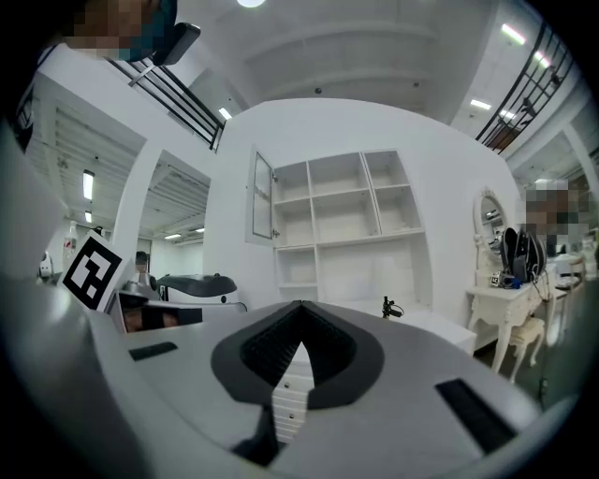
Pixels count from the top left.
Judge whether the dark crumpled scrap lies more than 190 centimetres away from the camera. I can't spot any dark crumpled scrap.
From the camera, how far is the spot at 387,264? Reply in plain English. 99.5 centimetres, roughly.
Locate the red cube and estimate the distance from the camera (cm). I don't see the red cube anywhere in the frame.
